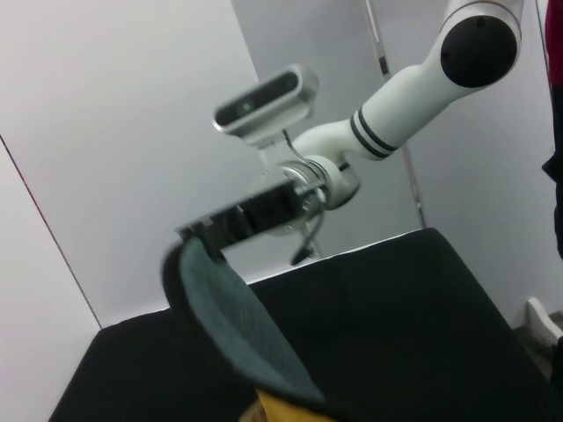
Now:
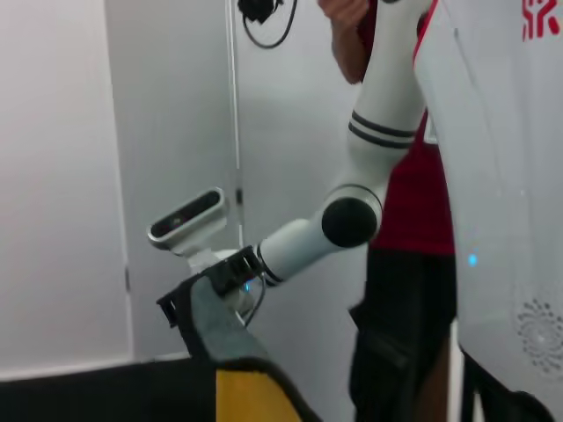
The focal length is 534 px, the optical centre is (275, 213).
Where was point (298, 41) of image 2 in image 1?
out of view
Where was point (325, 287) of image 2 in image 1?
[502, 144]
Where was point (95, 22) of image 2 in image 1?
out of view
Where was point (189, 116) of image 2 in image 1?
out of view
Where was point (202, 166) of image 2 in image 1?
[338, 44]
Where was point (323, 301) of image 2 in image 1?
[502, 161]
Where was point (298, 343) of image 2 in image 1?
[480, 210]
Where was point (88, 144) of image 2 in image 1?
[217, 49]
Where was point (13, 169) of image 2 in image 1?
[156, 94]
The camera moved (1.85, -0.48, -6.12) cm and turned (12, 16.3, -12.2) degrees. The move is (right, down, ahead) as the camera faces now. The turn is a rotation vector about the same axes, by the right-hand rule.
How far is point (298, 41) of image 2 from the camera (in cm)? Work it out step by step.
Same point in image 1: out of view, so can't triangulate
Depth by eye: about 131.6 cm
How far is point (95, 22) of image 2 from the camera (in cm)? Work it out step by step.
Same point in image 1: out of view, so can't triangulate
Depth by eye: about 77.3 cm
